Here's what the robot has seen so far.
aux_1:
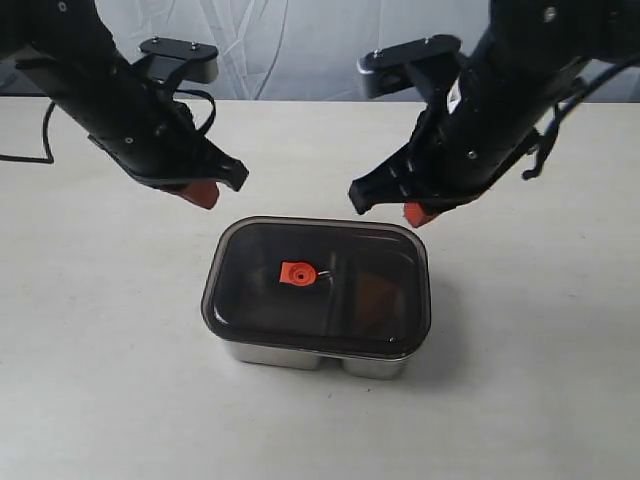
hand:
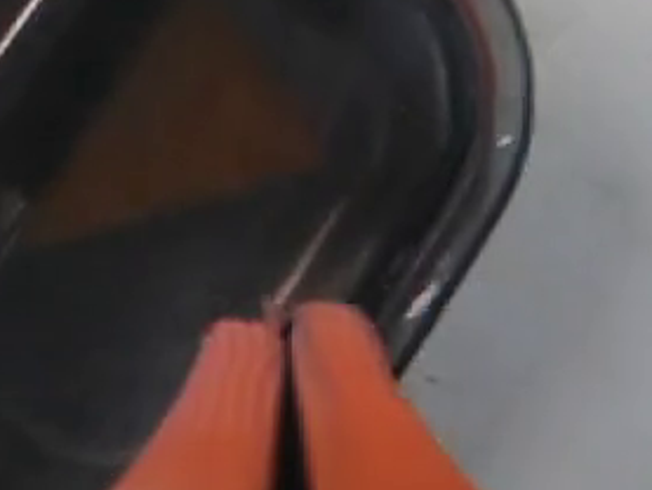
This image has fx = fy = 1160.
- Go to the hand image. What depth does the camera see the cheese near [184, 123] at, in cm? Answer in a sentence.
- The distance between the lens and the cheese near [184, 123] is 24.8 cm.
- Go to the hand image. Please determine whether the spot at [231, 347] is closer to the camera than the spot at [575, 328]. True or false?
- true
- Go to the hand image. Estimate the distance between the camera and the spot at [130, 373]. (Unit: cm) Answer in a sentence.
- The distance between the lens and the spot at [130, 373] is 26.6 cm.
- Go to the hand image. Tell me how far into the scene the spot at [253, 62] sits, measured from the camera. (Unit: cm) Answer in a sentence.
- The camera is separated from the spot at [253, 62] by 24.5 cm.
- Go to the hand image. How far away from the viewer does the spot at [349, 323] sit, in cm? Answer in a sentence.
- The spot at [349, 323] has a depth from the camera of 11.3 cm.
